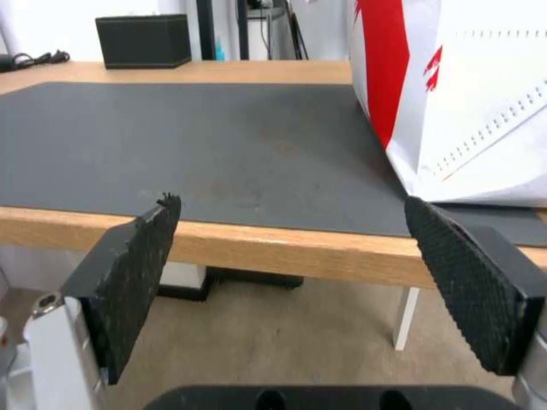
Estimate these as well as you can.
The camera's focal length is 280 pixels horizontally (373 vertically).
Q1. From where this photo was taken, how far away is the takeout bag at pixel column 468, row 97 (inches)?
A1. 7.5

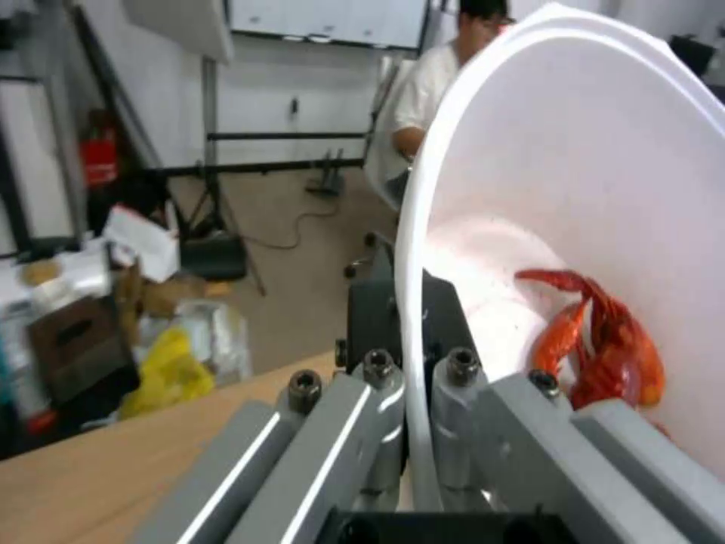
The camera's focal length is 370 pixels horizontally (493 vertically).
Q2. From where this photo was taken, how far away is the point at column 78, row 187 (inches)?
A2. 65.0

